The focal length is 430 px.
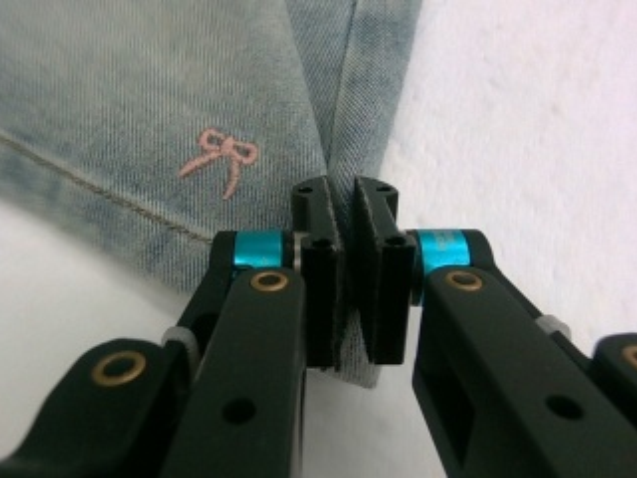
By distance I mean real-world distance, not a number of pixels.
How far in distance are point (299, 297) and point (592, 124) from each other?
147 millimetres

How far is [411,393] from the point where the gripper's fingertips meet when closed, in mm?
39

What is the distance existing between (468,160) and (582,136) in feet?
0.154

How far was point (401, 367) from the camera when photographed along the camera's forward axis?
10.8 cm

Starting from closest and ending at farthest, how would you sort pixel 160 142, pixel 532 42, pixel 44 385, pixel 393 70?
pixel 44 385, pixel 160 142, pixel 393 70, pixel 532 42

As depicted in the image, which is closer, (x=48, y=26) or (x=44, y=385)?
(x=44, y=385)

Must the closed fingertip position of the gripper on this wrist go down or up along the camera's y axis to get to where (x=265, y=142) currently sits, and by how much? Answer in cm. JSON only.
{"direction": "up", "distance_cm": 3.5}

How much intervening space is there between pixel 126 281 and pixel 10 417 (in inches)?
1.57

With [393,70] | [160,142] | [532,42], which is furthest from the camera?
[532,42]

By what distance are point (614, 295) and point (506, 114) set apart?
0.070 m

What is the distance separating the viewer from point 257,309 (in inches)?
2.62

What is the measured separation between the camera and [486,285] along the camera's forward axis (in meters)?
0.074

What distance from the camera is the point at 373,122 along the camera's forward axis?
0.437 feet

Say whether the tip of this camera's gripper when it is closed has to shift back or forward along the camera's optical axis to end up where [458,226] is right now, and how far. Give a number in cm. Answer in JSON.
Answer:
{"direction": "forward", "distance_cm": 2.3}

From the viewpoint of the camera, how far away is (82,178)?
116mm

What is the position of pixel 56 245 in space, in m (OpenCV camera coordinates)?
(-0.072, 0.002, 0.116)

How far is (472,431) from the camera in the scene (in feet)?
0.201

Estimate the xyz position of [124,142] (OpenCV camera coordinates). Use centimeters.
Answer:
(-5.6, -2.8, 12.4)

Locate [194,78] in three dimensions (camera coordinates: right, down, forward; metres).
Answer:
(-0.040, -0.051, 0.136)

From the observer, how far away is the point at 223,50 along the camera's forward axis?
0.462ft

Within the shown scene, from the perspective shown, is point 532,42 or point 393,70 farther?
point 532,42

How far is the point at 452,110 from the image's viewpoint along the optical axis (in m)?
0.156

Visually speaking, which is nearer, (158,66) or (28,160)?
(28,160)

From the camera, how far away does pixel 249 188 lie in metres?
0.121

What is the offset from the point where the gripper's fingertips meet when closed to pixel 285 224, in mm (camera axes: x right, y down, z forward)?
(-15, -10, 5)

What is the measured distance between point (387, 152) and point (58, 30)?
116 millimetres

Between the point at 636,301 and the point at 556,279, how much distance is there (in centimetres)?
2.5
